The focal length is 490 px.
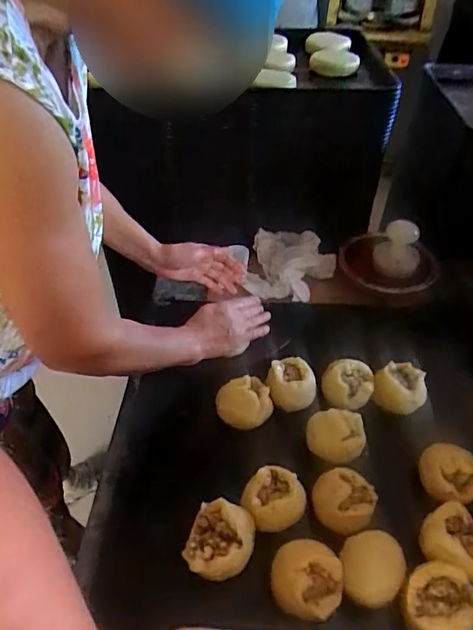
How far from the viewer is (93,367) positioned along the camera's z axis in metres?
0.572

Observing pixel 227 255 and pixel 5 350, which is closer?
pixel 5 350

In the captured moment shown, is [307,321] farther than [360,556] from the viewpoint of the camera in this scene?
Yes

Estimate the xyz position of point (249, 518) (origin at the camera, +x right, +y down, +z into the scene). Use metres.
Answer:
(0.016, 0.245, 0.588)

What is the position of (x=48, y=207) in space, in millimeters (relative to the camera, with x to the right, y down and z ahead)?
(-164, -94, 428)

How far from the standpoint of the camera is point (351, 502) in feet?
1.950

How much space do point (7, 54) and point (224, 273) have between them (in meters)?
0.537

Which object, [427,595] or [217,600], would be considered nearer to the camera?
[427,595]

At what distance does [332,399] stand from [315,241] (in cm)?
41.0

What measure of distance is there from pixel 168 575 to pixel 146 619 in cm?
5.3

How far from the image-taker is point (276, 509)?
23.18 inches

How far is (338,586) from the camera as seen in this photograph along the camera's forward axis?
53.9 centimetres

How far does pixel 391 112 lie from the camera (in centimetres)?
93.0

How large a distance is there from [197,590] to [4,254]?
473 mm

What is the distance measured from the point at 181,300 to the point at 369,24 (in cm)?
204.1

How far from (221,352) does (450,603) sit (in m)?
0.433

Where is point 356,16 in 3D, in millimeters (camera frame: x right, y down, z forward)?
(539, -1343, 2203)

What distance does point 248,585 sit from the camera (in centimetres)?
62.5

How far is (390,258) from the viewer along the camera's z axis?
0.925m

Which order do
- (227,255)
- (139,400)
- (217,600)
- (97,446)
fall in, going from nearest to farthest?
(217,600), (139,400), (227,255), (97,446)

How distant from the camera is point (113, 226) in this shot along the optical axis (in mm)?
813

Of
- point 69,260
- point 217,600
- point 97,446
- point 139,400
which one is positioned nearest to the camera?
point 69,260

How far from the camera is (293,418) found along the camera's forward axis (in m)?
0.726
